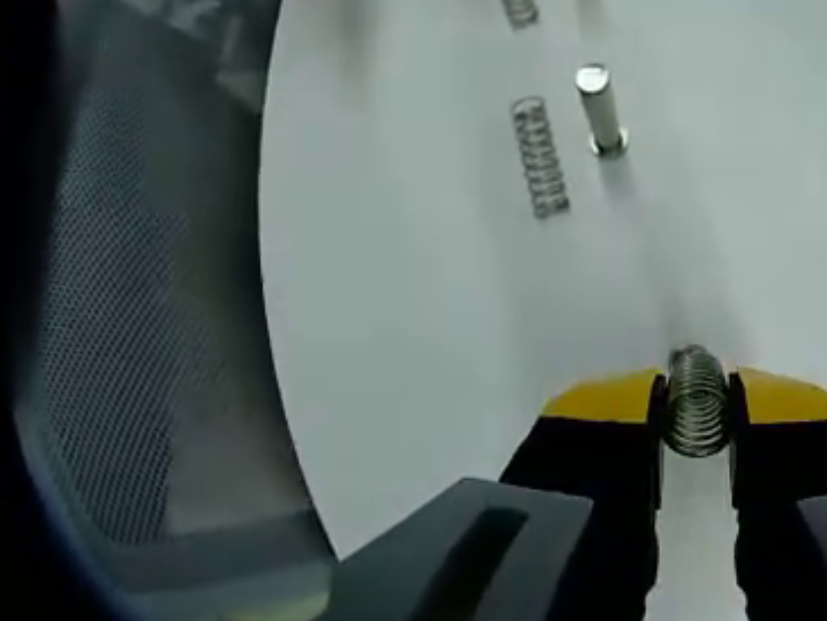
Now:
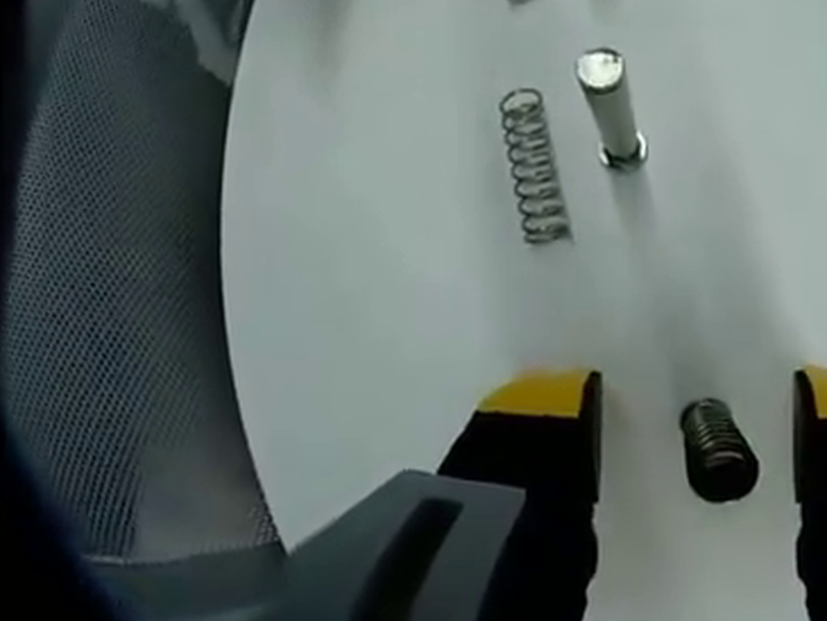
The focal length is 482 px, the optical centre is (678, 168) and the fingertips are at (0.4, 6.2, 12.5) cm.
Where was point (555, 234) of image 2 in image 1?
[558, 208]
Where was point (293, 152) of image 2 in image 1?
[329, 155]
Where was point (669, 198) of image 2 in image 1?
[647, 178]
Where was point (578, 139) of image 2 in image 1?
[574, 132]
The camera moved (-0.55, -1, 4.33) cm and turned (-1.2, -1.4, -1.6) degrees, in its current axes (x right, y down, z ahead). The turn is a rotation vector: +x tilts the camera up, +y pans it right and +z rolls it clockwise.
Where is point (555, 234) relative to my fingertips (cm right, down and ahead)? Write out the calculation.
Match in image 1: (558, 208)
Lens distortion: small
Without the rotation = (558, 208) rotated by (1.2, 1.4, 1.6) degrees = (570, 194)
Parallax in y = 194 - 234 = -40 px
Pixels from centre = 194 - 168 = 26 px
Depth = (focal length * move down - pixels from centre * move ahead) / parallax = (482 * (-1) - 26 * 4.33) / (-40) = (-482 - 112.58) / (-40) = -594.58 / (-40) = 14.9 cm
Right of the camera = (x - centre x) * depth / focal length = (555 - 678) * 14.9 / 482 = -3.8 cm
Down from the camera = (y - centre y) * depth / focal length = (234 - 168) * 14.9 / 482 = 2.0 cm
From the fingertips = (right, down, depth) - fingertips = (-3.8, 2.0, 14.9) - (0.4, 6.2, 12.5) = (-4.2, -4.2, 2.4) cm
If I closed now, would that point be between the fingertips? no
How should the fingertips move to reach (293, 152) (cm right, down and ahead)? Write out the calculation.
Match in image 1: (329, 155)
Lens distortion: too large to triangulate
Depth ~ 16.4 cm
Right of the camera ~ -17.2 cm
Down from the camera ~ -0.7 cm
From the fingertips = (right, down, depth) - fingertips = (-17.2, -0.7, 16.4) - (0.4, 6.2, 12.5) = (-17.6, -6.9, 3.9) cm
If I closed now, would that point be between the fingertips? no
